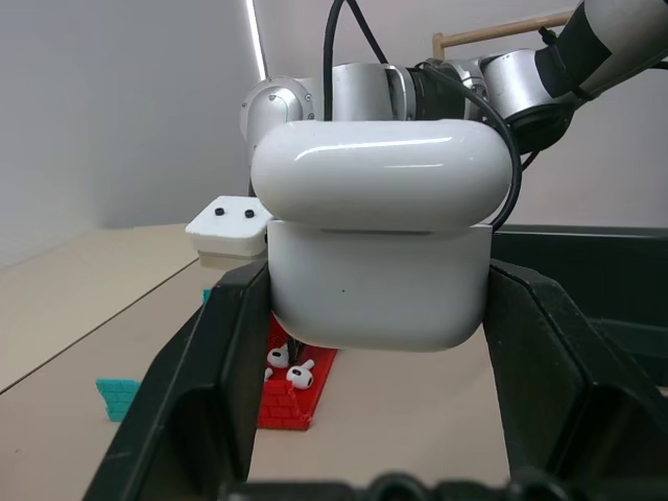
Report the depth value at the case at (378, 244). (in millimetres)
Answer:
88 mm
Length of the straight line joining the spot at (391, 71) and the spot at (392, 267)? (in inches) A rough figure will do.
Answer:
9 in
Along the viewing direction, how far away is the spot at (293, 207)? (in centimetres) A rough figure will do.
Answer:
8 cm
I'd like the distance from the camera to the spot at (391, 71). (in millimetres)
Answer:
275 mm
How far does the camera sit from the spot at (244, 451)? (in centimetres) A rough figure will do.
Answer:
7 cm
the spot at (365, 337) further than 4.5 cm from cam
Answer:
yes
